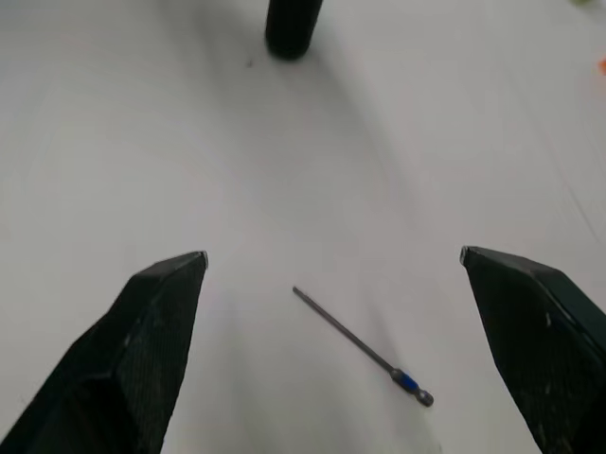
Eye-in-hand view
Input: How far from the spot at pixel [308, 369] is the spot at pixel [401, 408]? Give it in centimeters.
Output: My estimate is 5.4 centimeters.
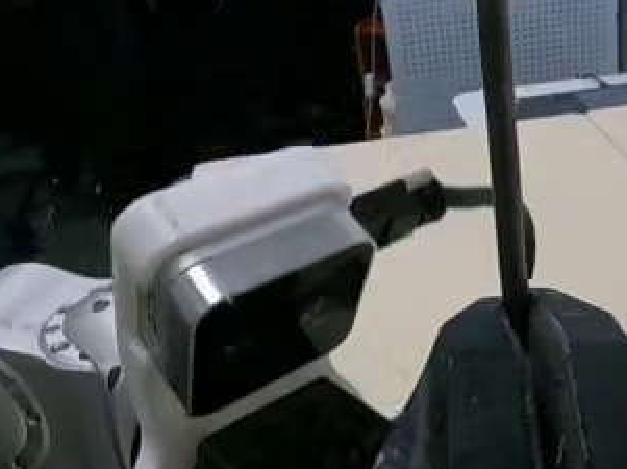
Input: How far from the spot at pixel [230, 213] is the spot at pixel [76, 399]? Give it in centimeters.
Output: My estimate is 12.0 centimeters.
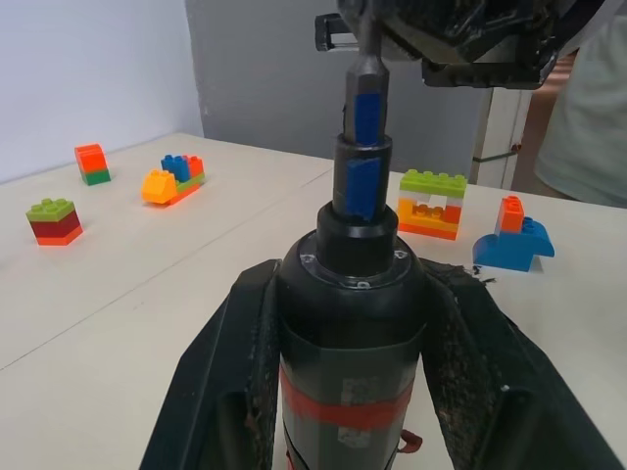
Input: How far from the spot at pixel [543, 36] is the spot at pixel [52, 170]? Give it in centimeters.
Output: My estimate is 68.5 centimeters.
